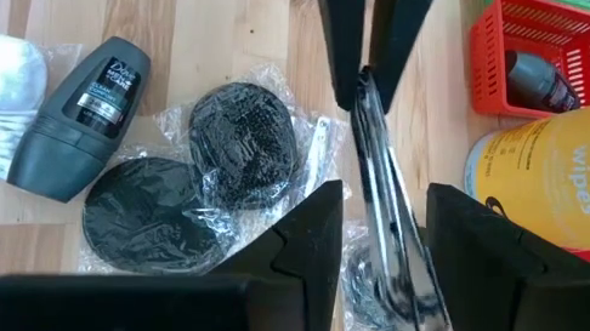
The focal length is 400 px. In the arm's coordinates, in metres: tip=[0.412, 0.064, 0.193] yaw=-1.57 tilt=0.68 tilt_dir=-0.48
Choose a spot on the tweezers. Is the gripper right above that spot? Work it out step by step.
Tweezers: pixel (385, 187)
Going straight down, the gripper lands at: (387, 195)
Gap right in the image ≈ -0.001 m
Gap up in the image ≈ 0.003 m
Image right, in the arm's axes = (cos(yaw), sin(yaw)) = (cos(-1.57), sin(-1.57)) = (0.001, -1.000)
Image up, in the arm's axes = (-sin(yaw), cos(yaw)) = (1.000, 0.001)
Move = gap right * image right + gap up * image up = -0.001 * (0.001, -1.000) + 0.003 * (1.000, 0.001) = (0.003, 0.001) m
Goal = tip + move = (0.412, 0.064) + (0.003, 0.001) = (0.415, 0.065) m
Length of the move = sqrt(0.003^2 + 0.001^2) = 0.003 m
Lined up (within 0.02 m)? 0.003 < 0.02, so yes
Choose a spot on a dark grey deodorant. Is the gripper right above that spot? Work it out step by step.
Dark grey deodorant: pixel (80, 120)
Going straight down, the gripper lands at: (387, 195)
Gap right in the image ≈ -0.118 m
Gap up in the image ≈ 0.050 m
Image right, in the arm's axes = (cos(yaw), sin(yaw)) = (cos(-1.57), sin(-1.57)) = (0.001, -1.000)
Image up, in the arm's axes = (-sin(yaw), cos(yaw)) = (1.000, 0.001)
Move = gap right * image right + gap up * image up = -0.118 * (0.001, -1.000) + 0.050 * (1.000, 0.001) = (0.050, 0.118) m
Goal = tip + move = (0.412, 0.064) + (0.050, 0.118) = (0.462, 0.182) m
Length of the move = sqrt(0.050^2 + 0.118^2) = 0.128 m
Lined up (within 0.02 m)? 0.128 >= 0.02, so no
